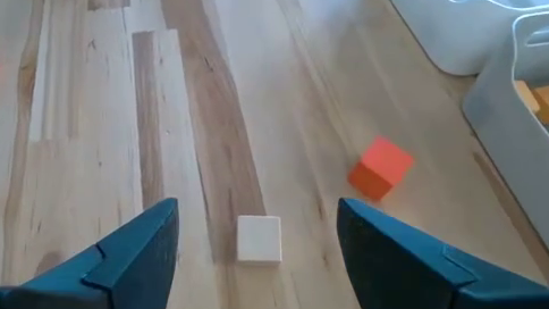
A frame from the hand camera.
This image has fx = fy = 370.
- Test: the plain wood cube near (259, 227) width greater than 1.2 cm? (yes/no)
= Yes.
